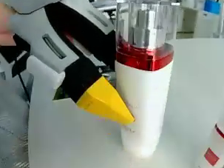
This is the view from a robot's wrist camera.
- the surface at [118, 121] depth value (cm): 12.2
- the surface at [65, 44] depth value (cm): 11.3
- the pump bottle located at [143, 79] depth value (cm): 11.2
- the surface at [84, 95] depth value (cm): 11.0
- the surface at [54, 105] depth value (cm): 27.3
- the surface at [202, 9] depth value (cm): 241.4
